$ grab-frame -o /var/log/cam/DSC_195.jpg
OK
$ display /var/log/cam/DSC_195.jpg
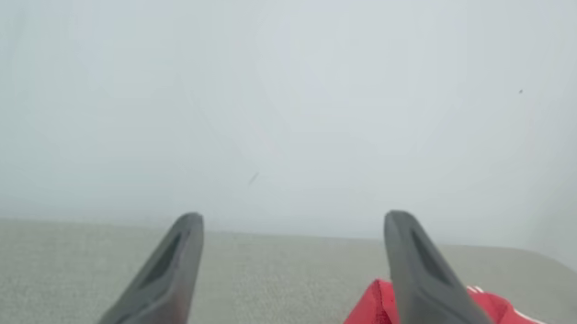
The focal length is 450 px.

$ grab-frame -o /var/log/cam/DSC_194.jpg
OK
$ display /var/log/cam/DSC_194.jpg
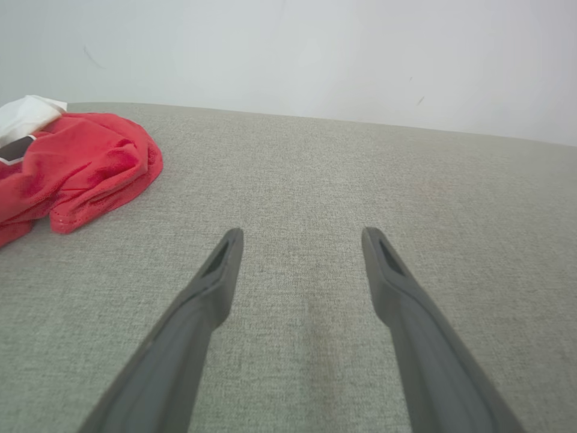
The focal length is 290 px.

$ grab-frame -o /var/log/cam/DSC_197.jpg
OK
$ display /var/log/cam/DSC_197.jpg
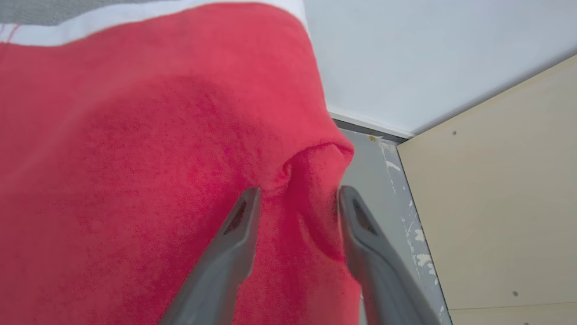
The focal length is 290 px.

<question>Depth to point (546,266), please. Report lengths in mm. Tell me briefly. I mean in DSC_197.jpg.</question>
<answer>Close to 497 mm.</answer>
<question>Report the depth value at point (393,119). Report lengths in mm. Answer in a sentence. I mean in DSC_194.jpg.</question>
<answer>Its depth is about 564 mm.</answer>
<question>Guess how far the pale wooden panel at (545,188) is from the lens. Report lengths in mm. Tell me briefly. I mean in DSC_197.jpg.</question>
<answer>Close to 528 mm.</answer>
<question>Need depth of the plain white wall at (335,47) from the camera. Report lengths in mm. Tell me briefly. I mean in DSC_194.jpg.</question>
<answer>Maybe 496 mm.</answer>
